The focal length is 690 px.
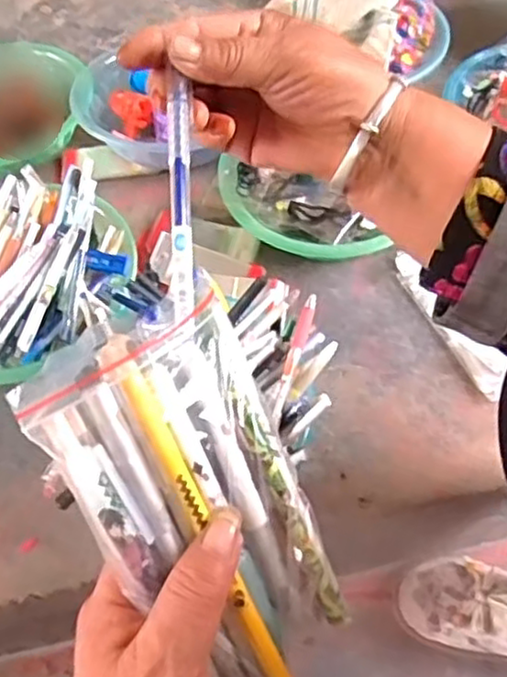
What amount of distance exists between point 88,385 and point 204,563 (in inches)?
3.08

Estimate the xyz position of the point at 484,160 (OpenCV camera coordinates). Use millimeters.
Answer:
(110, -85, 326)

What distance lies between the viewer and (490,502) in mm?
666

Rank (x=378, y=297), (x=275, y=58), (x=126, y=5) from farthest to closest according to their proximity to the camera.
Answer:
(x=126, y=5), (x=378, y=297), (x=275, y=58)

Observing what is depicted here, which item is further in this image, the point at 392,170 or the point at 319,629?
the point at 319,629

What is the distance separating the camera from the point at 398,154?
33.5 centimetres

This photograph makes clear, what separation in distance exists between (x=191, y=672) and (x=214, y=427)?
0.088 m

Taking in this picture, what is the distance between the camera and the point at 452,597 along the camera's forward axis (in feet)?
2.373

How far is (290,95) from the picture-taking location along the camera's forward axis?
0.314 meters

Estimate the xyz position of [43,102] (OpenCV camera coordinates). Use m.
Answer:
(-0.276, -0.310, 0.878)

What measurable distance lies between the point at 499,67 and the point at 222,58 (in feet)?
2.037

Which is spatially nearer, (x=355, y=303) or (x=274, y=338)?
(x=274, y=338)

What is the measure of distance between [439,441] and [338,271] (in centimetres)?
20.5

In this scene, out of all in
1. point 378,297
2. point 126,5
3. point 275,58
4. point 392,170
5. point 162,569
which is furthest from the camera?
point 126,5

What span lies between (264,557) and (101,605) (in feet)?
0.224

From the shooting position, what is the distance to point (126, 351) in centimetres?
26.9

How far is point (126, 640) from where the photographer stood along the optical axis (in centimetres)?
26.8

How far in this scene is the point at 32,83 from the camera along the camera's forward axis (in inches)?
34.76

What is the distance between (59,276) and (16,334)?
0.067m

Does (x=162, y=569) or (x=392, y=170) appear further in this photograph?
(x=392, y=170)

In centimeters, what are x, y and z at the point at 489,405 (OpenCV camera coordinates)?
(22.2, 6.2, 67.3)

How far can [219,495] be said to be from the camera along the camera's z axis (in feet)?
0.948

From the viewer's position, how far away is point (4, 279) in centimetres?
64.5
